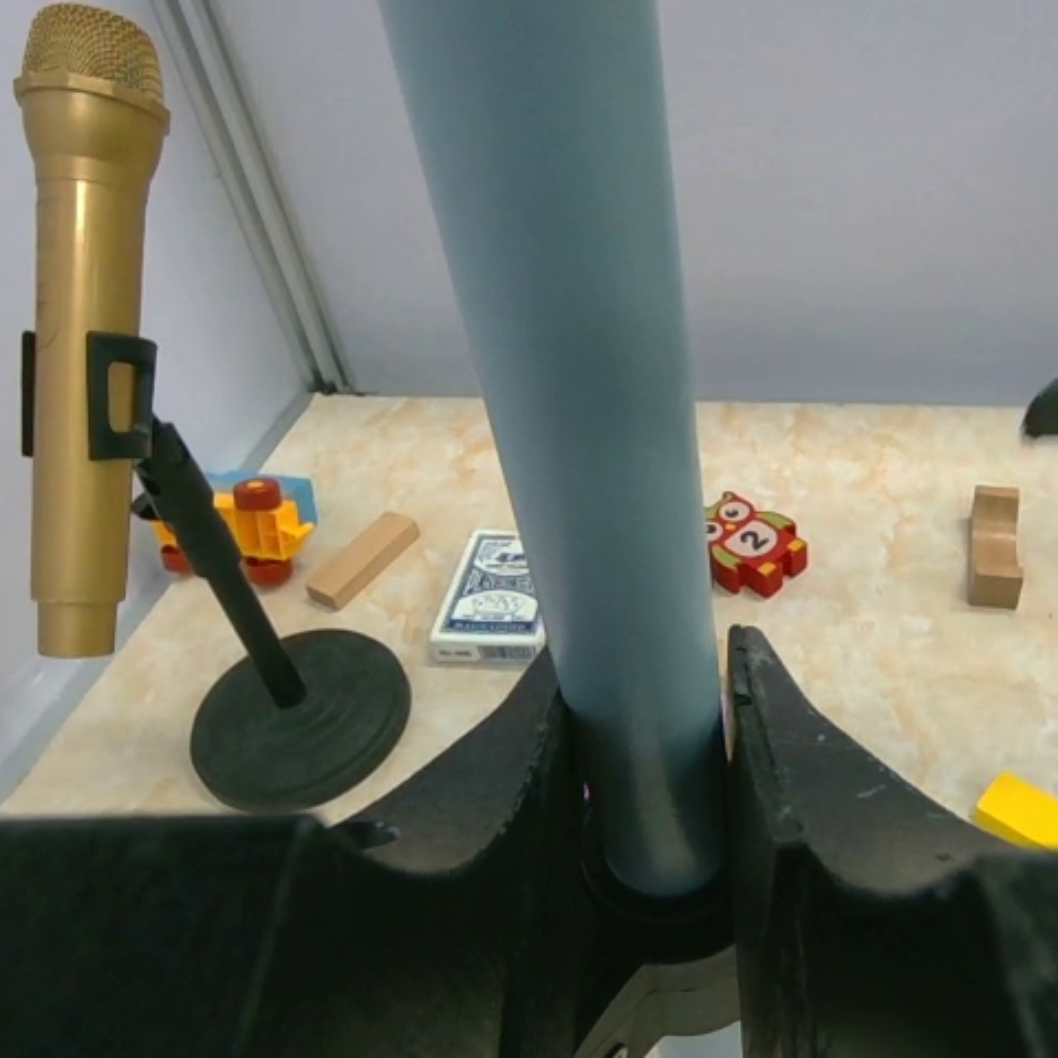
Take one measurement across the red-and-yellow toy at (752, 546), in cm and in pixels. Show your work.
Real size ≈ 5.3 cm
Endpoints: (732, 591), (768, 512)
Size in the image = √((768 − 732)² + (591 − 512)²) = 87 px
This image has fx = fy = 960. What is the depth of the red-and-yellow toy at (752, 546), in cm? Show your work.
Depth = focal length × real size ÷ size in the image = 960 × 5.3 ÷ 87 = 58.5 cm
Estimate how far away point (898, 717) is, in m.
0.473
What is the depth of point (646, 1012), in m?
0.130
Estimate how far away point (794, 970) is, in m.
0.073
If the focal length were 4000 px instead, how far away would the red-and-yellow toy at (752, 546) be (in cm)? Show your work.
Depth = focal length × real size ÷ size in the image = 4000 × 5.3 ÷ 87 = 243.7 cm
